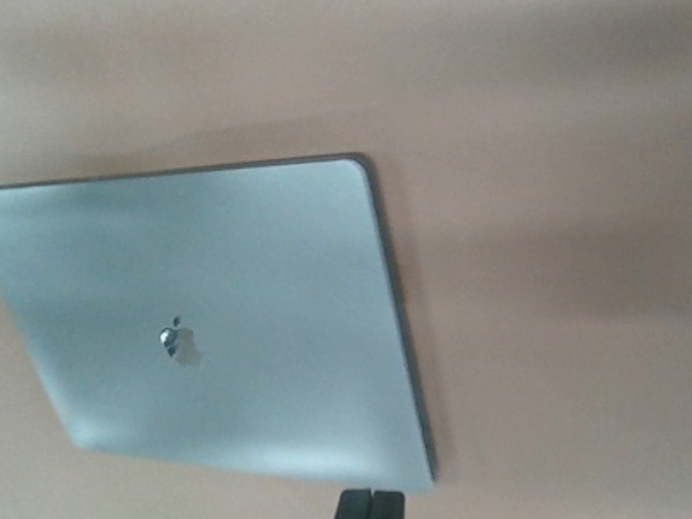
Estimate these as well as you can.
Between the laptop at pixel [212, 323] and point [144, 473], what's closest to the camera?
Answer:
That's the laptop at pixel [212, 323].
